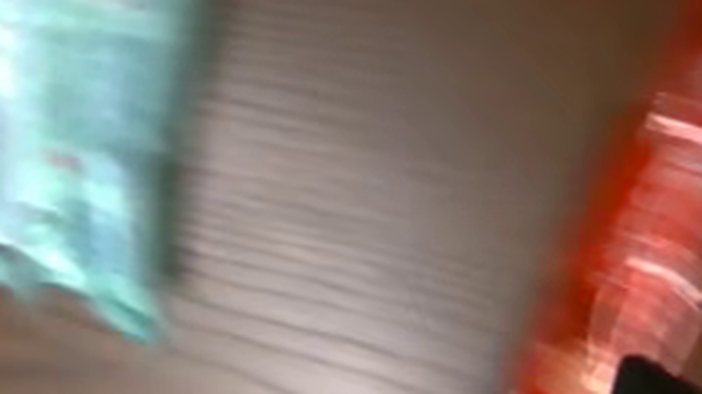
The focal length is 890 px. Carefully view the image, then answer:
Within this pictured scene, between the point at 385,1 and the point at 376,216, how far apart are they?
0.056 meters

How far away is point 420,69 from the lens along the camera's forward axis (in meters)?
0.217

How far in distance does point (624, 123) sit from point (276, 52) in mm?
84

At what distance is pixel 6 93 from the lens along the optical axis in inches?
8.36

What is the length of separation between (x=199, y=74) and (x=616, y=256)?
109mm

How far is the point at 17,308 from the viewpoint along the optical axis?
0.264 meters

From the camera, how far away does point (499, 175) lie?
0.224m

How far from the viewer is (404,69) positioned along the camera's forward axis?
0.217 m

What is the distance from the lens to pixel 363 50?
217 millimetres

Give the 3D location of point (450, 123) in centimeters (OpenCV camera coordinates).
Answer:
(2.4, -1.8, 22.1)

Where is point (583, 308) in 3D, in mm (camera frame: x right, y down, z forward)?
(54, 26, 222)

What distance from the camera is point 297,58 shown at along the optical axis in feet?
0.723

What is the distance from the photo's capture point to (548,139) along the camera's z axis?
0.219 metres

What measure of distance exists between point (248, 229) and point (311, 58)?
5.1 centimetres

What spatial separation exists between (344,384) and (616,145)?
9.8 centimetres

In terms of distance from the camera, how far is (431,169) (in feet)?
0.742

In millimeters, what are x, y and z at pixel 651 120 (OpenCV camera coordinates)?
(66, -18, 207)
